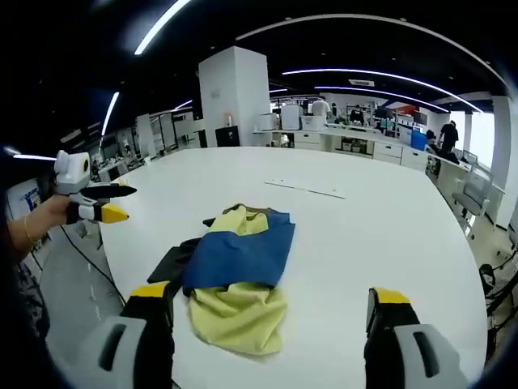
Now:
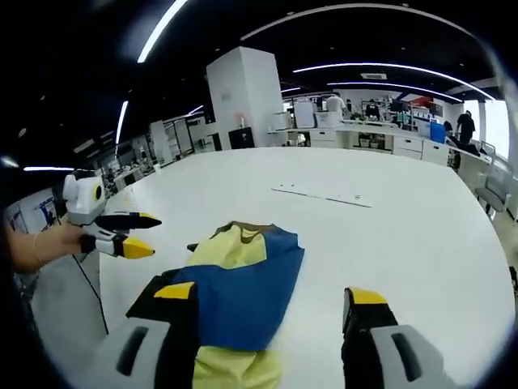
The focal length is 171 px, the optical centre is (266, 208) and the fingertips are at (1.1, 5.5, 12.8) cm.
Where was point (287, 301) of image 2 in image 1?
[286, 257]
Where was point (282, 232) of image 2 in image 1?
[277, 212]
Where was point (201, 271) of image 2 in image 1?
[220, 236]
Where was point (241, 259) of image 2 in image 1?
[248, 230]
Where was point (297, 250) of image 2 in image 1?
[290, 224]
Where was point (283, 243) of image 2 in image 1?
[280, 218]
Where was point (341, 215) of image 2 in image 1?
[323, 204]
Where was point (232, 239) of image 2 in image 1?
[242, 215]
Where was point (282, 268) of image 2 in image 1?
[279, 236]
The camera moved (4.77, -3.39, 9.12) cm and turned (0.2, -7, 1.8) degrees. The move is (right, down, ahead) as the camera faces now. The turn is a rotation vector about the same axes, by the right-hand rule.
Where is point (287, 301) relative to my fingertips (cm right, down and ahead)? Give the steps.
Match in image 1: (286, 257)
Lens distortion: too large to triangulate
Depth by eye ≈ 19.8 cm
Right of the camera ≈ 2.7 cm
Down from the camera ≈ 12.2 cm
From the fingertips = (right, down, depth) - fingertips = (2.7, 12.2, 19.8) - (1.1, 5.5, 12.8) = (1.6, 6.7, 7.0) cm
Would closing now pinch that exact spot? no
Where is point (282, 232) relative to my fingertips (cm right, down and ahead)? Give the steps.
Match in image 1: (277, 212)
Lens distortion: small
With the camera's turn undone = (277, 212) rotated by (-0.2, 7, -1.8) degrees = (298, 212)
Shift in y = 212 - 232 = -20 px
Pixels from centre = 212 - 208 = 4 px
Depth = (focal length × move down - pixels from centre × move ahead) / shift = (171 × (-3.39) - 4 × 9.12) / (-20) = (-579.69 - 36.48) / (-20) = -616.17 / (-20) = 30.8 cm
Right of the camera = (x - centre x) × depth / focal length = (282 - 266) × 30.8 / 171 = 2.9 cm
Down from the camera = (y - centre y) × depth / focal length = (232 - 208) × 30.8 / 171 = 4.3 cm
From the fingertips = (right, down, depth) - fingertips = (2.9, 4.3, 30.8) - (1.1, 5.5, 12.8) = (1.8, -1.2, 18.0) cm
Would closing now pinch that exact spot? no
